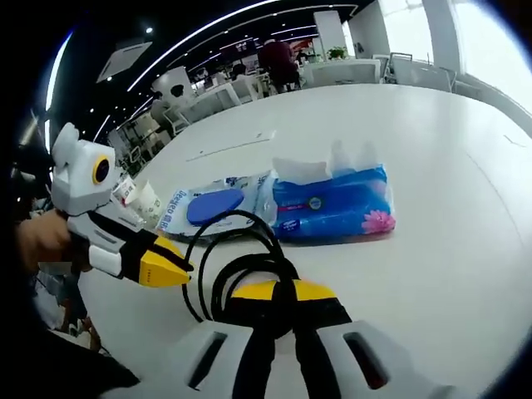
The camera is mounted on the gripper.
| depth reading for the cup at x=143, y=199 | 10.3in. |
| the blue tissue pack at x=344, y=205 span across | 2.4in. |
